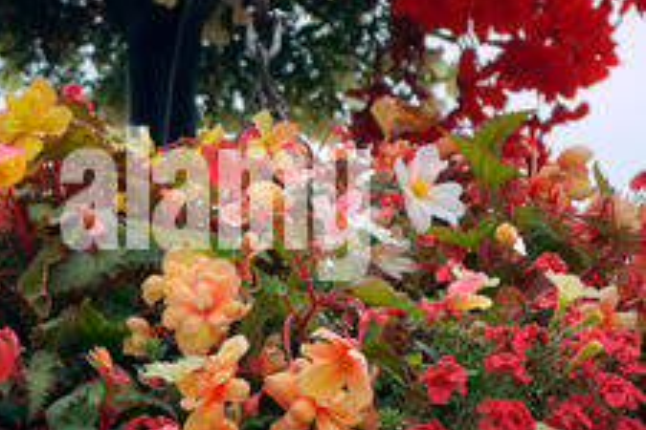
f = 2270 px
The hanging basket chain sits 1.7 m from the camera.
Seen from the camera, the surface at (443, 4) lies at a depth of 2.1 m.
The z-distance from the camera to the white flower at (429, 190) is 1.5 m.
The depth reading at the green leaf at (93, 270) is 1.4 m.
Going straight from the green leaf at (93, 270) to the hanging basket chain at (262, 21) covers 0.3 m.
